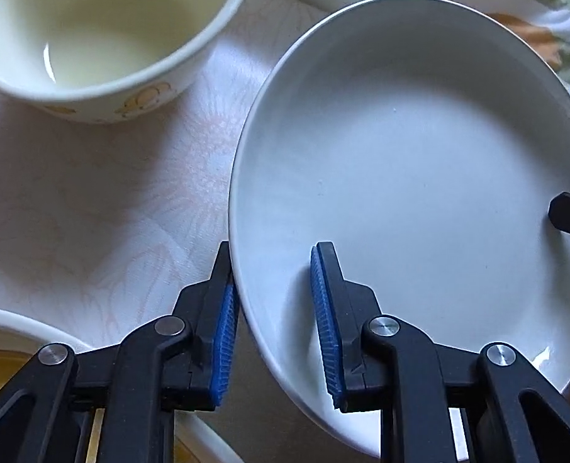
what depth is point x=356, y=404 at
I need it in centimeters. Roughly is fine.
7 centimeters
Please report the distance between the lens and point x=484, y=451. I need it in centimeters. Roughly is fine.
6 centimeters
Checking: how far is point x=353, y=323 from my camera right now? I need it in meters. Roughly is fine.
0.09 meters
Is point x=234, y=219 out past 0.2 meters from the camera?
No
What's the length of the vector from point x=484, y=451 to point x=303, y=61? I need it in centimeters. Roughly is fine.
12 centimeters
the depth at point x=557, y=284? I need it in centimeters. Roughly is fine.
15 centimeters
